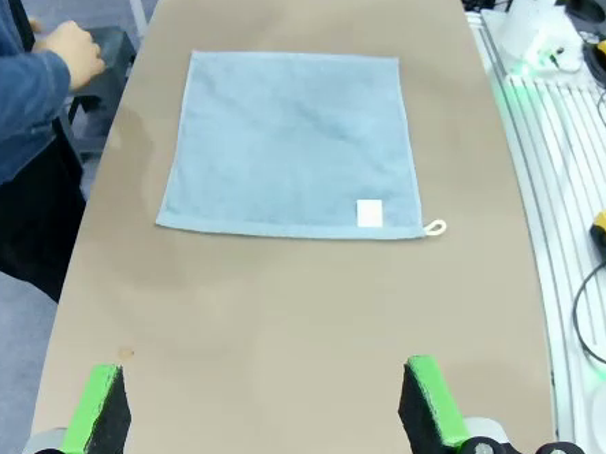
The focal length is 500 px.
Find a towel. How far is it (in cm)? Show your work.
Location: (294, 145)
Edge pixels: (178, 141), (410, 149)
Apparent size = √((410 − 178)² + (149 − 141)²) = 232 px
Actual size ≈ 33.1 cm
Distance from the camera = focal length × actual size ÷ apparent size = 500 × 33.1 ÷ 232 = 71.3 cm
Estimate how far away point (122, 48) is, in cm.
155.4
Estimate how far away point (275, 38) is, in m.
0.805
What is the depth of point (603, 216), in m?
0.702
